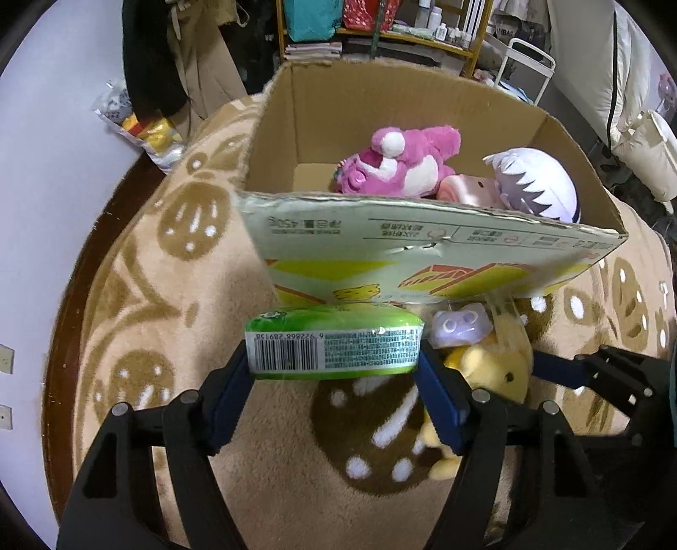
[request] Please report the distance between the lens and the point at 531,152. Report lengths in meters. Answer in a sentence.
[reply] Measured from the camera, the point at 531,152 is 0.112 meters away.
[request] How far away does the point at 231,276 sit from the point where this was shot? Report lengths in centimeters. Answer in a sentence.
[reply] From where the picture was taken, the point at 231,276 is about 19.9 centimeters away.
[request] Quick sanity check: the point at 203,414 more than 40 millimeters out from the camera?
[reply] yes
